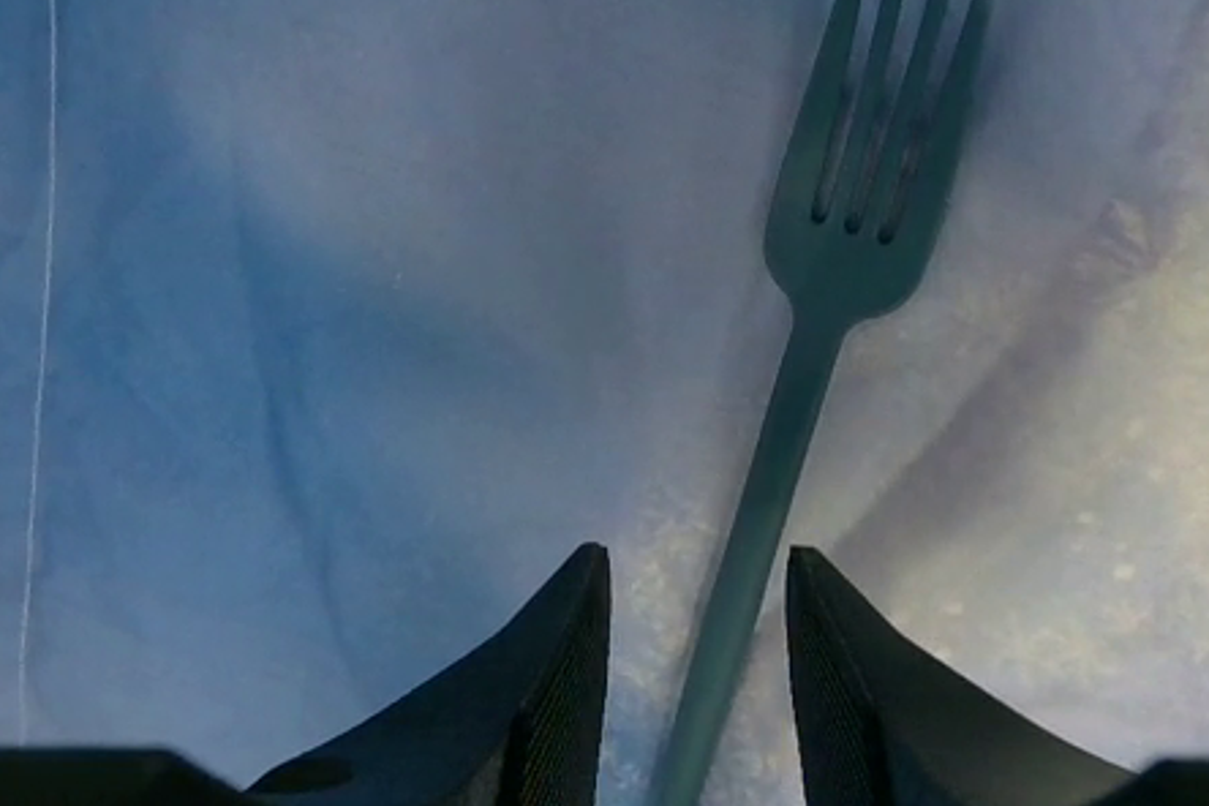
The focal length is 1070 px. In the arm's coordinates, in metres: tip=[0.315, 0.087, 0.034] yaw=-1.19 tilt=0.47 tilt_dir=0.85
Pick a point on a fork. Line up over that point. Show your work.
Fork: at (869, 162)
Going straight down, the gripper lands at: (726, 501)
Gap right in the image: about 0.019 m
Gap up in the image: about 0.055 m
Image right, in the arm's axes = (cos(yaw), sin(yaw)) = (cos(-1.19), sin(-1.19)) = (0.372, -0.928)
Image up, in the arm's axes = (-sin(yaw), cos(yaw)) = (0.928, 0.372)
Move = gap right * image right + gap up * image up = 0.019 * (0.372, -0.928) + 0.055 * (0.928, 0.372) = (0.058, 0.003) m
Target = tip + move = (0.315, 0.087) + (0.058, 0.003) = (0.373, 0.090) m
Distance to move = sqrt(0.058^2 + 0.003^2) = 0.058 m
Lined up already (within 0.02 m)? 0.058 >= 0.02, so no
